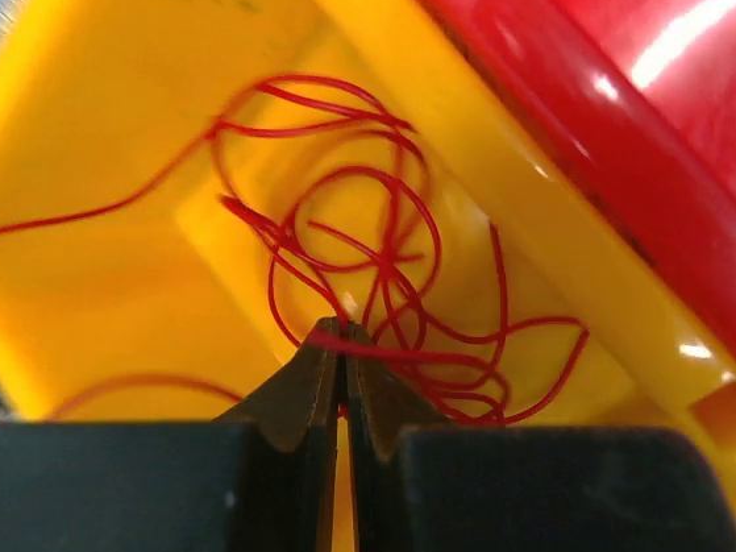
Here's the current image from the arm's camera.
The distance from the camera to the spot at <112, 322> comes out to 5.6 inches.
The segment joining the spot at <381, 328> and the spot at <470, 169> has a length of 3.2 inches.
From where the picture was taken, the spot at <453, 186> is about 5.7 inches away.
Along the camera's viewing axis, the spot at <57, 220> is 5.6 inches out.
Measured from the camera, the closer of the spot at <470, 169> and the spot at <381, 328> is the spot at <470, 169>.
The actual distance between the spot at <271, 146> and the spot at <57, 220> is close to 2.6 inches.
